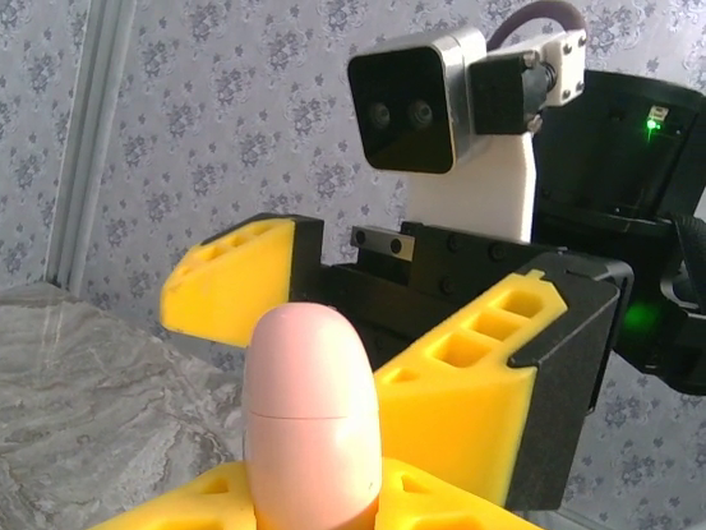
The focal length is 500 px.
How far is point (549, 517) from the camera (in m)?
0.669
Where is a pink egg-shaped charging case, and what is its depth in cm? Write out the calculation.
Pixel: (313, 454)
Edge pixels: (245, 449), (380, 439)
Span in the image = √((380 - 245)² + (449 - 439)²) = 135 px
Real span ≈ 2.1 cm
Depth = focal length · real span / span in the image = 500 · 2.1 / 135 = 7.8 cm
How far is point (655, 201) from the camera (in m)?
0.198
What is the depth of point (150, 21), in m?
0.687
